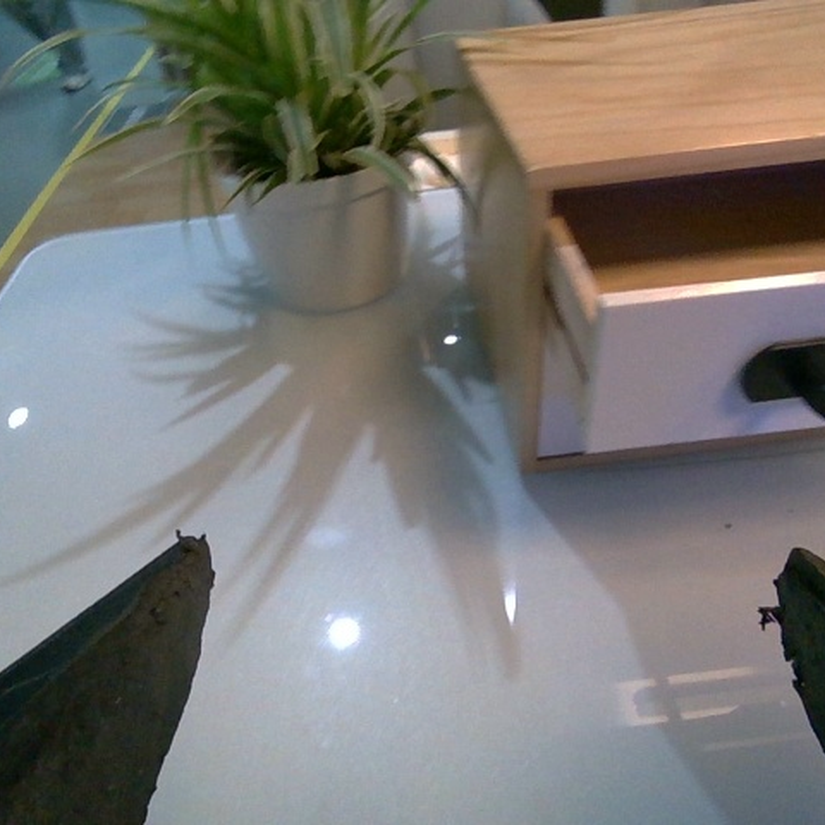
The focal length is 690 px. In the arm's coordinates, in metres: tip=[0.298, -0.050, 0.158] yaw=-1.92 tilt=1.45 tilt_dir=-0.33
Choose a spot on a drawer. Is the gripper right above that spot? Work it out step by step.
Drawer: pixel (688, 354)
Where the gripper would land: below the picture
Gap right in the picture ≈ 0.086 m
Gap up in the picture ≈ 0.163 m
Picture right, in the arm's axes = (cos(yaw), sin(yaw)) = (cos(-1.92), sin(-1.92)) = (-0.342, -0.940)
Picture up, in the arm's axes = (-sin(yaw), cos(yaw)) = (0.940, -0.342)
Move = gap right × picture right + gap up × picture up = 0.086 × (-0.342, -0.940) + 0.163 × (0.940, -0.342) = (0.124, -0.137) m
New position = tip + move = (0.298, -0.050) + (0.124, -0.137) = (0.422, -0.187) m
Distance to move = √(0.124² + (-0.137)²) = 0.185 m
Lined up (within 0.02 m)? 0.185 ≥ 0.02, so no
